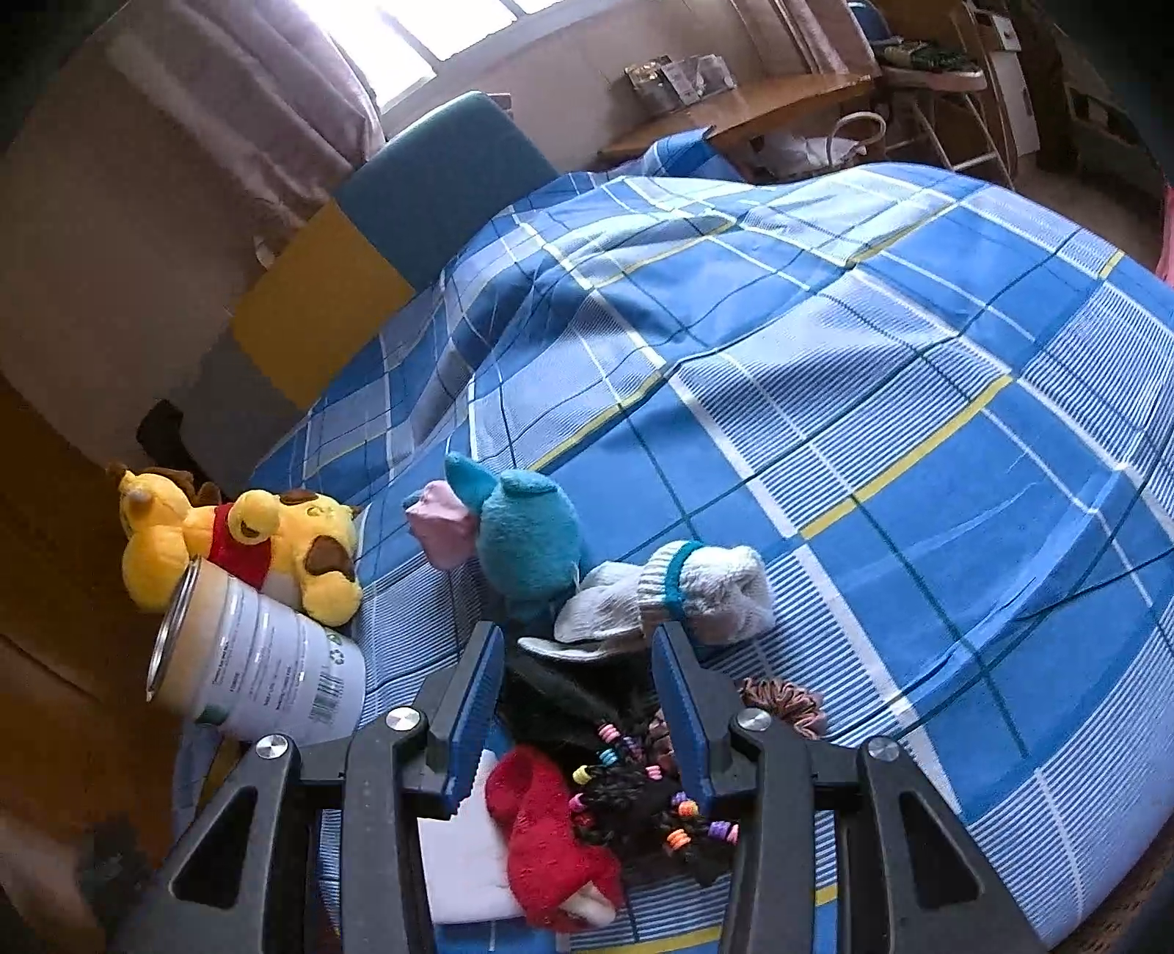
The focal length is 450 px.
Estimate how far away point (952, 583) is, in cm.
13.9
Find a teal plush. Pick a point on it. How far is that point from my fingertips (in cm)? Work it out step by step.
Where the fingertips would meet: pixel (581, 637), depth: about 12.9 cm
Teal plush: pixel (527, 538), depth: about 22.9 cm
Ahead = object depth - fingertip depth = 22.9 - 12.9 = 10.0 cm
Right of the fingertips: about -2.6 cm
Down from the fingertips: about -2.4 cm
Distance = sqrt(ahead^2 + right^2 + down^2) = sqrt(10.0^2 + (-2.6)^2 + (-2.4)^2) = 10.6 cm
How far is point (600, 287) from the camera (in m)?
0.388
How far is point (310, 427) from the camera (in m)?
0.694
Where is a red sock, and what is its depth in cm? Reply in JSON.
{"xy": [548, 866], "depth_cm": 13.7}
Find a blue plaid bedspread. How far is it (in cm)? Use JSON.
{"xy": [902, 382], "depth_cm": 19.7}
